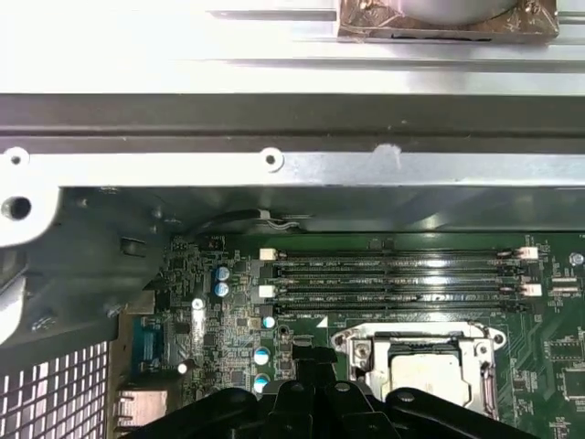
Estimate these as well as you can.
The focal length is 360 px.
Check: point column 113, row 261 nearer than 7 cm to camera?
no
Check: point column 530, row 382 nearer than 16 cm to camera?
no
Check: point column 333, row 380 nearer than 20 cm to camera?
yes
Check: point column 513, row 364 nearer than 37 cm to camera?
yes
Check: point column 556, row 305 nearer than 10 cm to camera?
no
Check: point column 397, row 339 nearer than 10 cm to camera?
no
